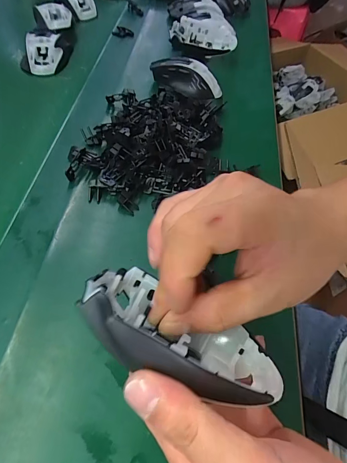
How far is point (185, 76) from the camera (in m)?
0.462
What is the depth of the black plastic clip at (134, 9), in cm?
64.3
